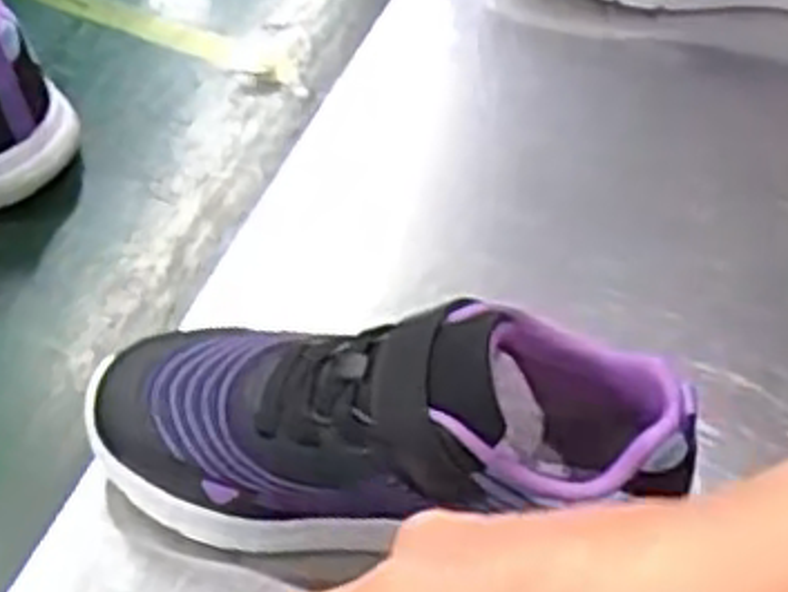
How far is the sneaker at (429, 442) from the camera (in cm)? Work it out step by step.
Edge pixels: (96, 462), (690, 395)
Physical size parallel to the image plane: about 21.9 cm
Size in pixels = sqrt((690 - 96)^2 + (462 - 395)^2) = 598 px
Focal length: about 1300 px
Depth = focal length * physical size / size in pixels = 1300 * 21.9 / 598 = 47.6 cm
